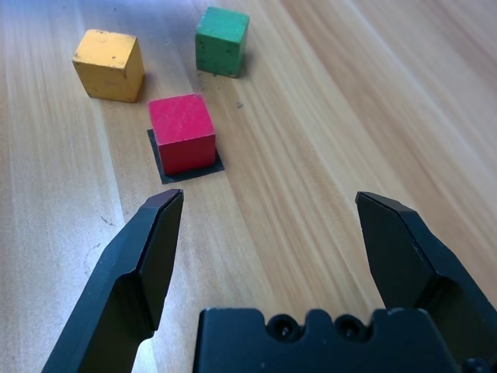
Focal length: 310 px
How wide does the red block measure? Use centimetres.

Roughly 4.0 cm

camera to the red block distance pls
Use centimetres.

Roughly 20.8 cm

